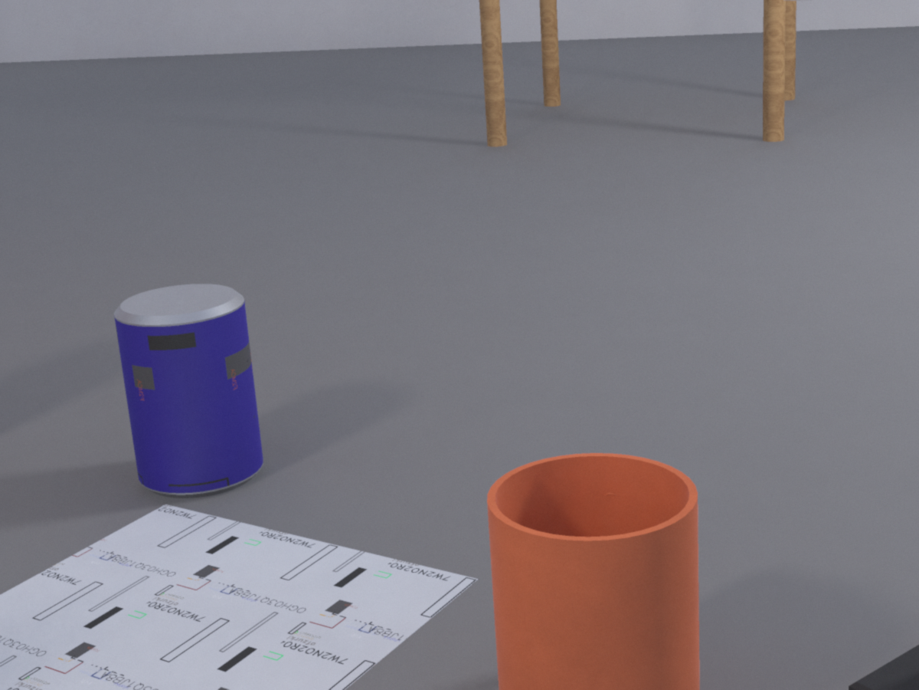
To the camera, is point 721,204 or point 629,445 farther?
point 721,204

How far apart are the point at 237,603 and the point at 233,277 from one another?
0.648m

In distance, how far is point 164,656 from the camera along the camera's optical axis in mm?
600

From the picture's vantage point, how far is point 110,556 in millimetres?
701

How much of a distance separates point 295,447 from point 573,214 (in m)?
0.660

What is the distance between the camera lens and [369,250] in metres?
1.322

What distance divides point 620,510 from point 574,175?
44.61 inches

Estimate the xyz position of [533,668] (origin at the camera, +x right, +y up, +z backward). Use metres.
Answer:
(0.027, -0.117, -0.482)

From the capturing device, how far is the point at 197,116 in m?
2.385

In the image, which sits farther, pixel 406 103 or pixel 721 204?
pixel 406 103

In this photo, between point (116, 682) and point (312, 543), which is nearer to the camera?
point (116, 682)

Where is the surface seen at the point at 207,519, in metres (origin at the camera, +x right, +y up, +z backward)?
(-0.140, -0.097, -0.738)

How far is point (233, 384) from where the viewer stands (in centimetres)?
75.8

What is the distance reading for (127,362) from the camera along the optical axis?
75.1 cm

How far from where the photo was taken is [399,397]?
0.907m

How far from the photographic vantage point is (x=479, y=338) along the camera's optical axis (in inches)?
40.26

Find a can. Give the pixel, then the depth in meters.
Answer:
(190,389), 0.744 meters

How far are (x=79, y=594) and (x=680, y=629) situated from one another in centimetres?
32.6
